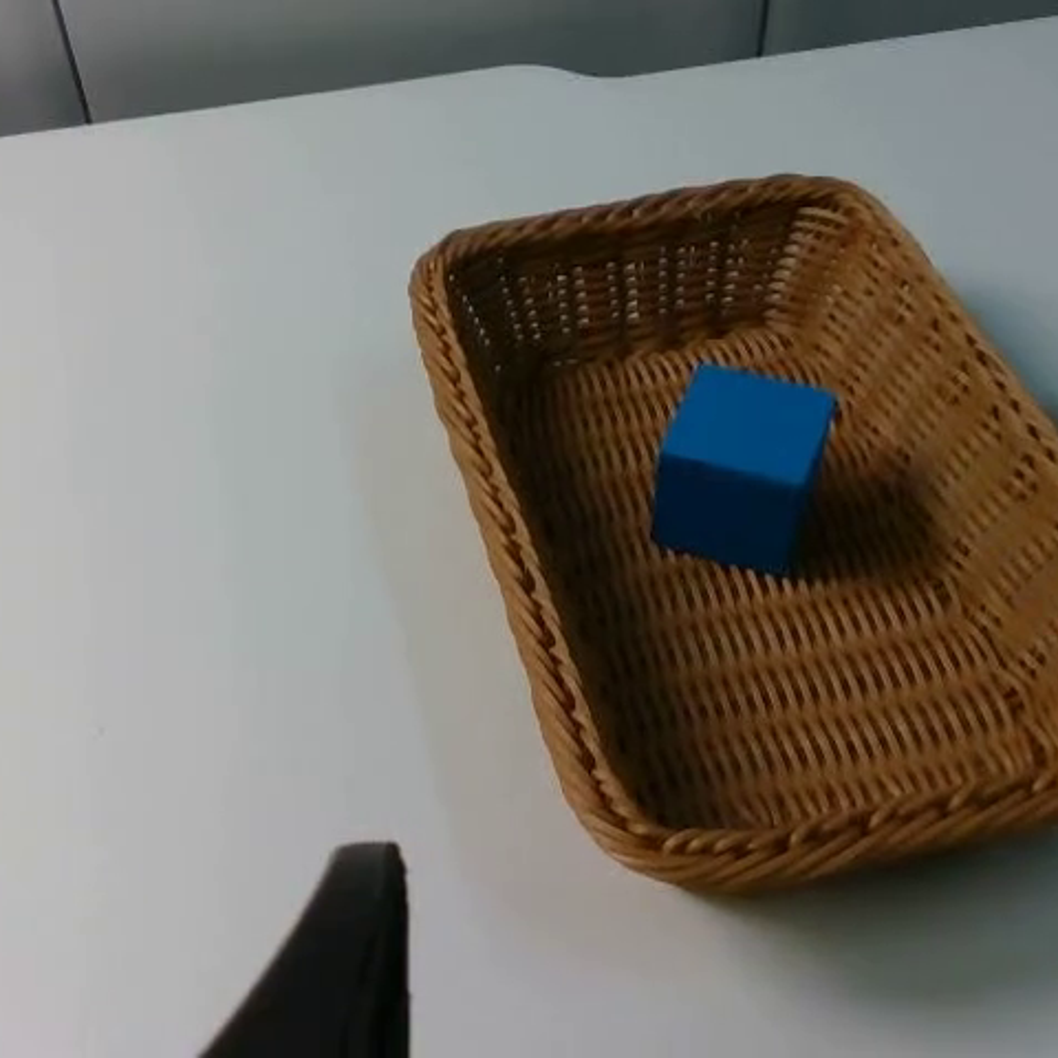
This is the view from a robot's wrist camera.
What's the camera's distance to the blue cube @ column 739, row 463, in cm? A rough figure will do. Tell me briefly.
The depth of the blue cube @ column 739, row 463 is 47 cm.
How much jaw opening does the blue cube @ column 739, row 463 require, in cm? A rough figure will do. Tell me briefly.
The real width of the blue cube @ column 739, row 463 is roughly 5 cm.
